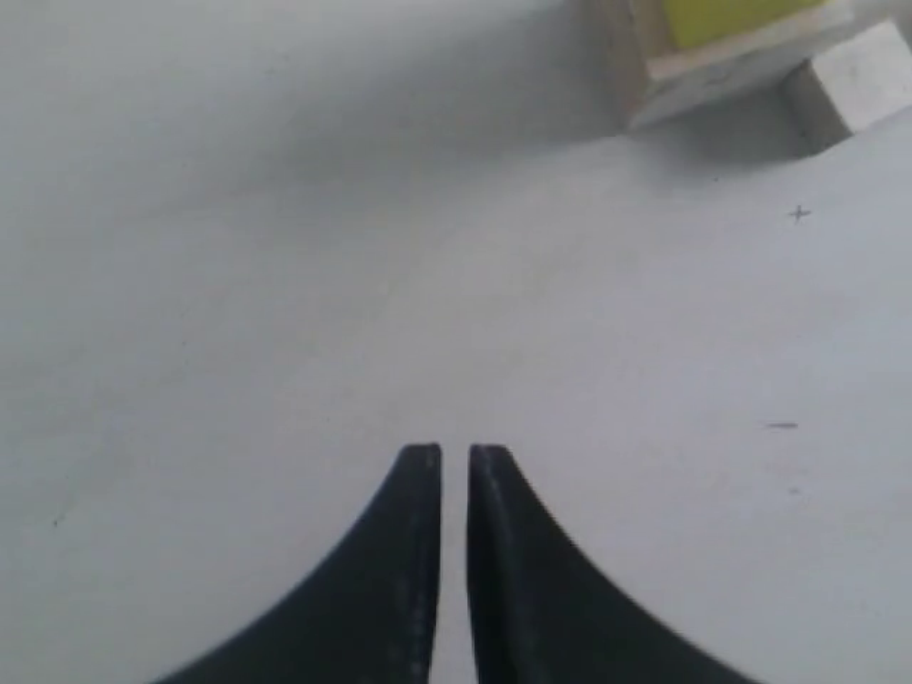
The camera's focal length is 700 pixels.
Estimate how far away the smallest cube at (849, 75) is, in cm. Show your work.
Physical size ≈ 3.8 cm
Edges: (834, 46), (874, 124)
Size in the image = sqrt((874 - 834)^2 + (124 - 46)^2) = 88 px
Distance = focal length * physical size / size in the image = 700 * 3.8 / 88 = 30.2 cm
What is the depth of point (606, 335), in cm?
35.3
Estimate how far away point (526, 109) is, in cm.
36.0
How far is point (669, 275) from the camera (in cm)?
35.1
